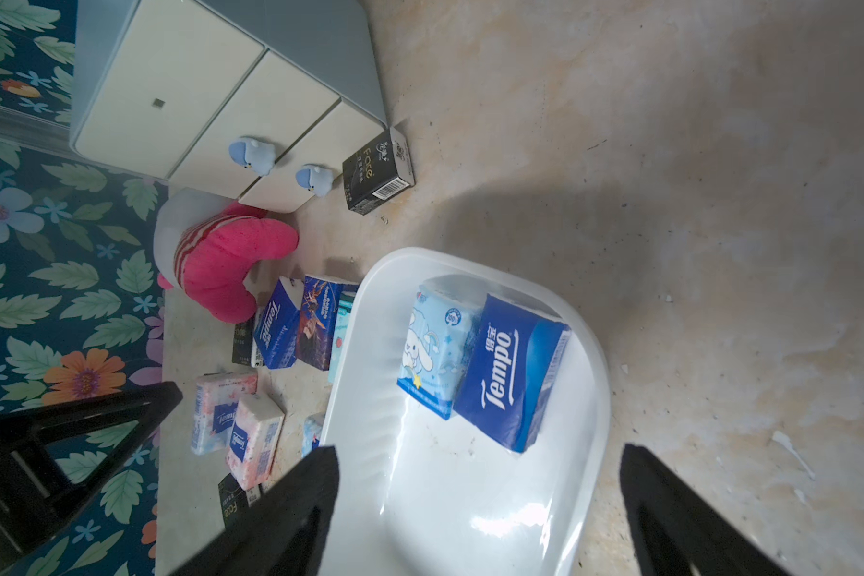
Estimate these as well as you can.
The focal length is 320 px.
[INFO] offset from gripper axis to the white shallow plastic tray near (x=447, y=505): 0.015 metres to the left, 0.155 metres down.
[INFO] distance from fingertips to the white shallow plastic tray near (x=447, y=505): 0.176 metres.
